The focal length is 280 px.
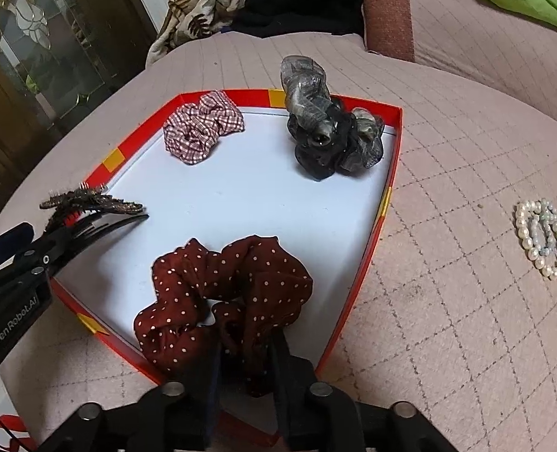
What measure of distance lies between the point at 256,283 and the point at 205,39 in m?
0.732

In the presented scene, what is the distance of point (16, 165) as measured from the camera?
59.1cm

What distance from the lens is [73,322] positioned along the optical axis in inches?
6.38

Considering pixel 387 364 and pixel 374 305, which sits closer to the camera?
pixel 387 364

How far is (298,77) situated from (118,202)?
0.162m

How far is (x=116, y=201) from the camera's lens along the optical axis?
19.0 centimetres

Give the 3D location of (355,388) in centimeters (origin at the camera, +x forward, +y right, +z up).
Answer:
(11.9, 4.2, -7.9)

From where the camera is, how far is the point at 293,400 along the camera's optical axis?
0.071 metres

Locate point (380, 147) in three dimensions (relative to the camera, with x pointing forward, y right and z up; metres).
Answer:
(0.185, 0.074, 0.057)

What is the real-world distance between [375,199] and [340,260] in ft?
0.189

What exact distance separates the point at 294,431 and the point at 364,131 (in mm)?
187

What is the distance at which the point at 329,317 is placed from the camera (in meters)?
0.142

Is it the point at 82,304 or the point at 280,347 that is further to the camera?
the point at 82,304

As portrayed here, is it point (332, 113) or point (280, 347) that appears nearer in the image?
point (280, 347)

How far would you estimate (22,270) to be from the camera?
9.6 cm

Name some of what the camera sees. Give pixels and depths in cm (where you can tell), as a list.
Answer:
- dark red polka-dot scrunchie [225,286]: 12.7 cm
- pearl bracelet [540,238]

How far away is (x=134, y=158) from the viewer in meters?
0.276

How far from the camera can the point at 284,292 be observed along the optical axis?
0.123 m
